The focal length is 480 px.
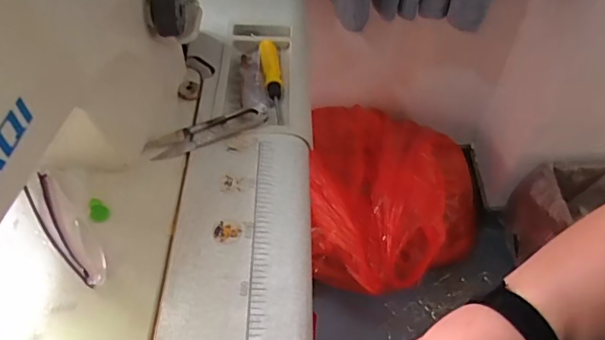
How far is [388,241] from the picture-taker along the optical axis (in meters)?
0.90

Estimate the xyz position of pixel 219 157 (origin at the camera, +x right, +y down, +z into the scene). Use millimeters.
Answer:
(-78, -12, 445)

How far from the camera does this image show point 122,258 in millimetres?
378

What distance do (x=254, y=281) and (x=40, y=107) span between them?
0.19m

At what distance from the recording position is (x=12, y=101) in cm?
23.7

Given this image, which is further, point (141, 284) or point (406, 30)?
point (406, 30)

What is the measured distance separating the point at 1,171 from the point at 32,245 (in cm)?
17.4

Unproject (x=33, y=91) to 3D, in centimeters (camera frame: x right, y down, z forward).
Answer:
(-14.2, -4.1, 25.1)

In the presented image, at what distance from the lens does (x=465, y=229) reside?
111.0 cm

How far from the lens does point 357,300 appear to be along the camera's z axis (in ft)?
3.60

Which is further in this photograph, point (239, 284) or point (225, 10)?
point (225, 10)

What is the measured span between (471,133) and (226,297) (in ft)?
3.64

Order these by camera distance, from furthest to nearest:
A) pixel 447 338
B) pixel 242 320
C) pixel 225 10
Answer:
pixel 225 10 → pixel 242 320 → pixel 447 338

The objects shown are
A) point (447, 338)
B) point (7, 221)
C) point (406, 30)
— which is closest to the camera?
point (447, 338)

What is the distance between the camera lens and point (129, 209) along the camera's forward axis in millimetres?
412

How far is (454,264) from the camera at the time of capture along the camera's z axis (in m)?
1.17

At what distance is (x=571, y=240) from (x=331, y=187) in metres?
0.64

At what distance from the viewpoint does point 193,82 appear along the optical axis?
1.676ft

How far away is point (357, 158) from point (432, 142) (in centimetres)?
19.1

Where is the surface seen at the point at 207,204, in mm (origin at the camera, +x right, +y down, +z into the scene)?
(-81, 30, 410)

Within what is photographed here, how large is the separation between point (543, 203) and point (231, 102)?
2.450ft

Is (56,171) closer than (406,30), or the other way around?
(56,171)

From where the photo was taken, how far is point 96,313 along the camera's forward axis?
347 millimetres
